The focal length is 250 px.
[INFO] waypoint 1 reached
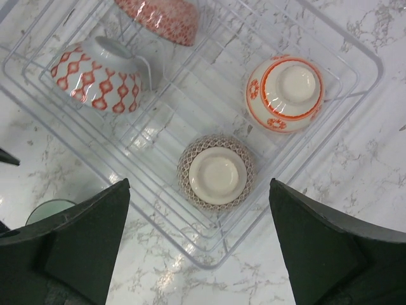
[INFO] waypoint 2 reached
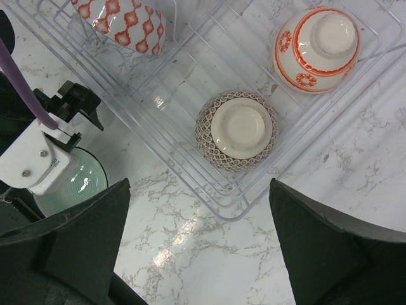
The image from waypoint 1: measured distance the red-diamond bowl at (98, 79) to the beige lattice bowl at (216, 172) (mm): 176
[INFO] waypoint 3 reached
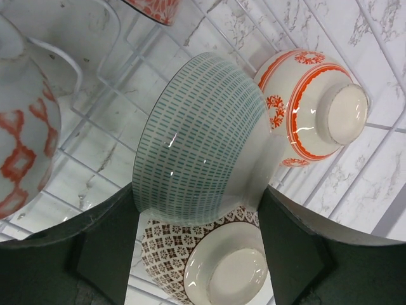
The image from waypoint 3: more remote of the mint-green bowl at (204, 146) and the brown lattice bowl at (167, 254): brown lattice bowl
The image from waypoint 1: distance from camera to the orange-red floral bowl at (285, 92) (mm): 306
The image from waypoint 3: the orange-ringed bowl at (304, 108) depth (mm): 193
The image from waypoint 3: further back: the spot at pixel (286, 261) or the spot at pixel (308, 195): spot at pixel (308, 195)
